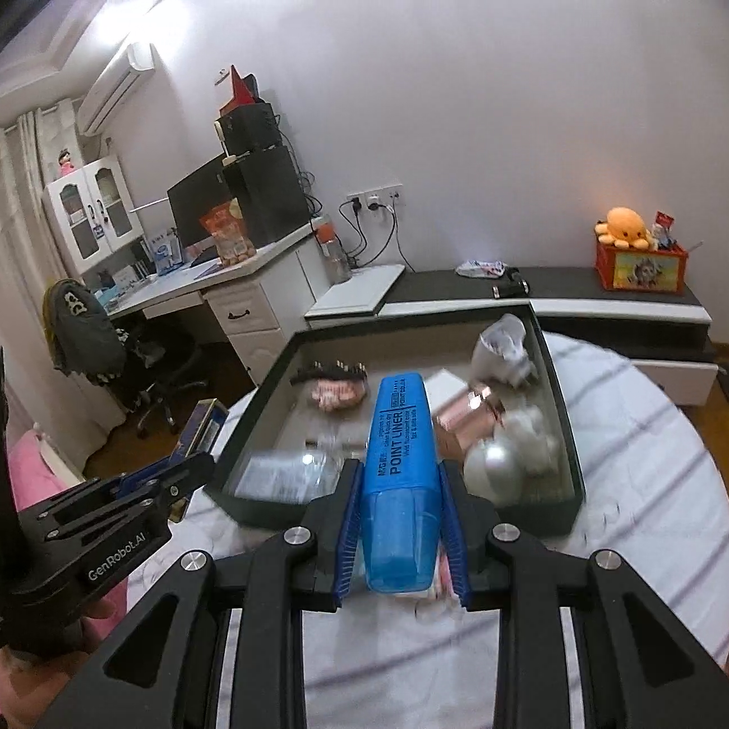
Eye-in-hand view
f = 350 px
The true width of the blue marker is 0.02 meters.
